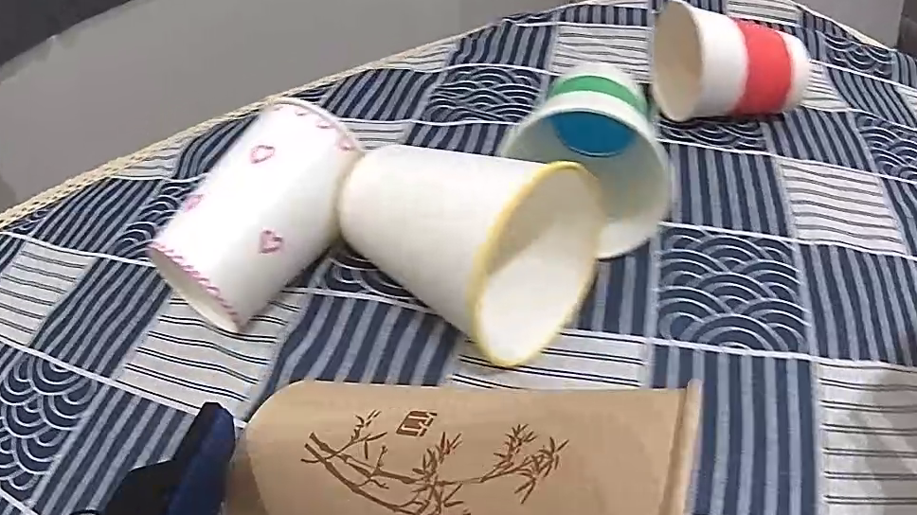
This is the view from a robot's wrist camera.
1. The yellow-rimmed cup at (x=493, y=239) is where the navy-and-white patterned cloth at (x=840, y=269) has to end up. Which way does it move, left or right?
Left.
2. Does the yellow-rimmed cup measure over 0.085 metres across? True or false?
False.
